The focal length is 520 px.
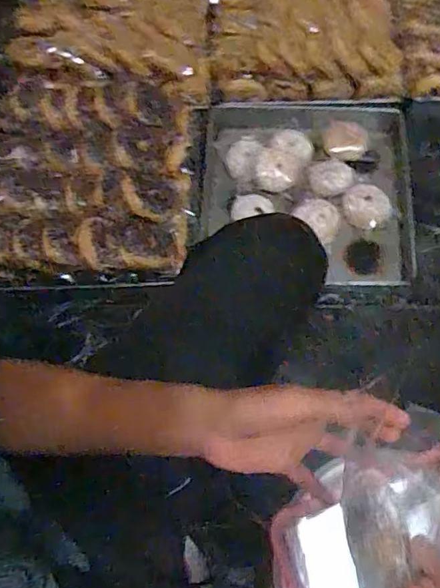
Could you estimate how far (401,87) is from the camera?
1.106 meters

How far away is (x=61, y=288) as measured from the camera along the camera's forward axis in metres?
1.000

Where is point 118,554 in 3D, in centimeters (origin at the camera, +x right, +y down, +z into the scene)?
(-8.3, 21.7, 43.3)

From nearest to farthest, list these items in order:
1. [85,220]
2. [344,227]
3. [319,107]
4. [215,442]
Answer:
[215,442]
[85,220]
[344,227]
[319,107]

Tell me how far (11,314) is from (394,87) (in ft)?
2.956

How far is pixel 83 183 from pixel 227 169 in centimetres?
30.3

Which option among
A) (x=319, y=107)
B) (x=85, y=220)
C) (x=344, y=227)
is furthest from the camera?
(x=319, y=107)

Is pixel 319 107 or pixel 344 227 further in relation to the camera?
pixel 319 107

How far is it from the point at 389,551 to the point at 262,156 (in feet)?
3.084

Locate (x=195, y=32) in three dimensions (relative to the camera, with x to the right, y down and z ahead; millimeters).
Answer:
(-48, -559, 1168)

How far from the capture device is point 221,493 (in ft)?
1.612

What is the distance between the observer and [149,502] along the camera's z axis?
1.508 ft

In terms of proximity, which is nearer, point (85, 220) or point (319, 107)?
point (85, 220)

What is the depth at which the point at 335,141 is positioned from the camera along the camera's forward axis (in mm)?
1181

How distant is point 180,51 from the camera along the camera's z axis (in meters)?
1.161

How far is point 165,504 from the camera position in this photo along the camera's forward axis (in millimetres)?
465

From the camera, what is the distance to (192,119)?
44.72 inches

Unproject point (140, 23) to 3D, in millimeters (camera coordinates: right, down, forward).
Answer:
(-158, -557, 1142)

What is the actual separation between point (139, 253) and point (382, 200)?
508mm

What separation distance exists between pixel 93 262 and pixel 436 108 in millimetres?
805

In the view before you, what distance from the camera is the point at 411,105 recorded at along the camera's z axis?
1.122m

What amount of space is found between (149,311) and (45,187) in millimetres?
283

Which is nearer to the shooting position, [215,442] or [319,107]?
[215,442]
